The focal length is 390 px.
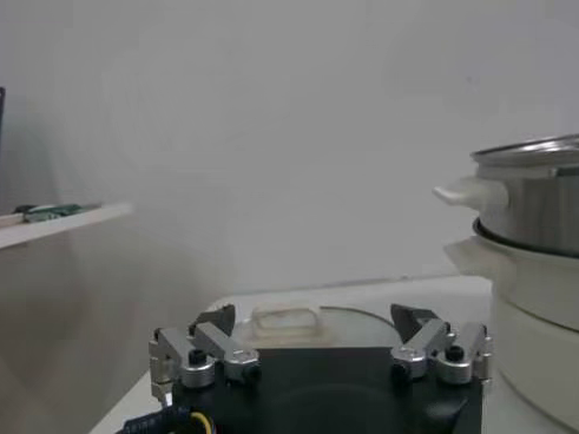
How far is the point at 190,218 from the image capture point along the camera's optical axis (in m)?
0.740

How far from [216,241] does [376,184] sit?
0.315 m

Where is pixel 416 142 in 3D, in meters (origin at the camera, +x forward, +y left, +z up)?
(0.642, -0.212, 0.124)

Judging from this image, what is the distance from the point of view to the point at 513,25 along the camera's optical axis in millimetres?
584

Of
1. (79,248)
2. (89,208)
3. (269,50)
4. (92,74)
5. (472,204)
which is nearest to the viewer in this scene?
(472,204)

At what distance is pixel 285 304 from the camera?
0.655 metres

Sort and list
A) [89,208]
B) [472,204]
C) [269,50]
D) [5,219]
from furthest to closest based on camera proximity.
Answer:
[269,50]
[89,208]
[5,219]
[472,204]

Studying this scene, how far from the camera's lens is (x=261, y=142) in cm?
68.9

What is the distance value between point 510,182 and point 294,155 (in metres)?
0.430

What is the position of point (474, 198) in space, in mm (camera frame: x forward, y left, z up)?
(312, -151, 15)

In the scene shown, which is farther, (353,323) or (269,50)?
(269,50)

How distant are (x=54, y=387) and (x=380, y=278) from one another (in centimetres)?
77.1

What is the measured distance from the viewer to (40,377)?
2.874 feet

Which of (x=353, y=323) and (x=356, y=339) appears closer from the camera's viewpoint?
(x=356, y=339)

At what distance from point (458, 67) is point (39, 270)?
0.899 m

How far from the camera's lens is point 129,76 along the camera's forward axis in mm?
709

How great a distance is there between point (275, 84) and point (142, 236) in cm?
38.9

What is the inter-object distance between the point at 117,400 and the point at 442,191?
0.839 metres

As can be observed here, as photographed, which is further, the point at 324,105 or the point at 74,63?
the point at 74,63

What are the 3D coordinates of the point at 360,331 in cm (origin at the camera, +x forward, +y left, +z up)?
(51.5, -9.5, -15.3)

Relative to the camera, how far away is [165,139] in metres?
0.720

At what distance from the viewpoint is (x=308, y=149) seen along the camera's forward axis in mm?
677

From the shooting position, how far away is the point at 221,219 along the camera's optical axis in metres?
0.730
